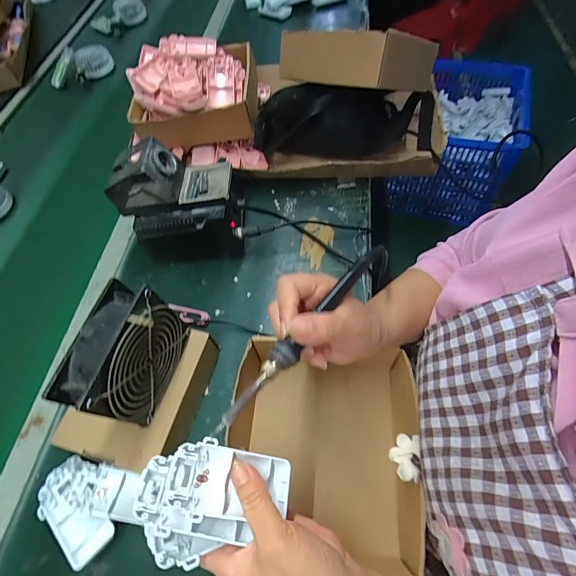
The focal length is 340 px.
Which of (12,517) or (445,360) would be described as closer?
(445,360)

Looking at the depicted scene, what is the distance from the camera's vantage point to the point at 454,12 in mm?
1327

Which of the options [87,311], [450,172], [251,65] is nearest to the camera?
[87,311]

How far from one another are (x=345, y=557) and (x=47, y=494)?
0.327 metres

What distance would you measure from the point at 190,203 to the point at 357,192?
0.921 feet

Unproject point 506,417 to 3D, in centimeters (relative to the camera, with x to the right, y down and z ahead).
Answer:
(14.9, 8.8, 23.0)

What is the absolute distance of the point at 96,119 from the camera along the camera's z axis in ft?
3.199

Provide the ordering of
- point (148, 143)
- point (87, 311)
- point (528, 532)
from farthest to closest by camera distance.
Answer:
point (87, 311) → point (148, 143) → point (528, 532)

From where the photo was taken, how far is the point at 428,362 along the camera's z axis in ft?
1.035

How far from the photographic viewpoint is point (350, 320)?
0.888 ft

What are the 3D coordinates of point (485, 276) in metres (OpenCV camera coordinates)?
(0.163, -0.010, 0.280)

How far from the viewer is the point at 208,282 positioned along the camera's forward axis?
0.519 m

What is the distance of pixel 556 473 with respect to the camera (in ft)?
0.638

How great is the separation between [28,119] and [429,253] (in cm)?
101.0

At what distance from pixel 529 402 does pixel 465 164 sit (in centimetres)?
115.1

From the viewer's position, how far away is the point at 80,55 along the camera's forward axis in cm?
85.3

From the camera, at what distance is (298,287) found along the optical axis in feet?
0.910

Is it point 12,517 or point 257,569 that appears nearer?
point 257,569

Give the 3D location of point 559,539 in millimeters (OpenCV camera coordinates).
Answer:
(153, 141, 190)

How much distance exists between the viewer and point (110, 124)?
39.43 inches

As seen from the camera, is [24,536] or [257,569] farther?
[24,536]

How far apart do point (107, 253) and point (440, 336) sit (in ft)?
1.679

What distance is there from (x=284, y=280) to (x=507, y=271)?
0.176m
